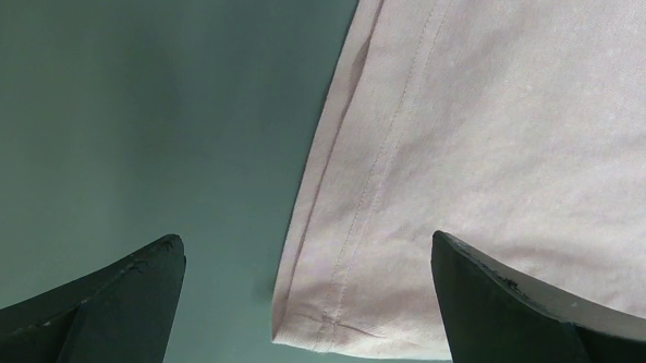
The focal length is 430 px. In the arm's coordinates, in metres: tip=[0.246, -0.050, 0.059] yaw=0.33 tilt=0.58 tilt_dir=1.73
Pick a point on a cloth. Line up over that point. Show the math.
Cloth: pixel (485, 115)
Going straight down, the gripper lands at: (296, 203)
Error right in the picture: about 0.082 m
Error up in the picture: about 0.039 m
Picture right, in the arm's axes = (cos(yaw), sin(yaw)) = (cos(0.33), sin(0.33)) = (0.946, 0.324)
Picture up, in the arm's axes = (-sin(yaw), cos(yaw)) = (-0.324, 0.946)
Move = error right * picture right + error up * picture up = 0.082 * (0.946, 0.324) + 0.039 * (-0.324, 0.946) = (0.065, 0.063) m
Target = tip + move = (0.246, -0.050) + (0.065, 0.063) = (0.311, 0.013) m
Distance to move = sqrt(0.065^2 + 0.063^2) = 0.091 m
Lined up before moving (within 0.02 m)? 0.091 >= 0.02, so no
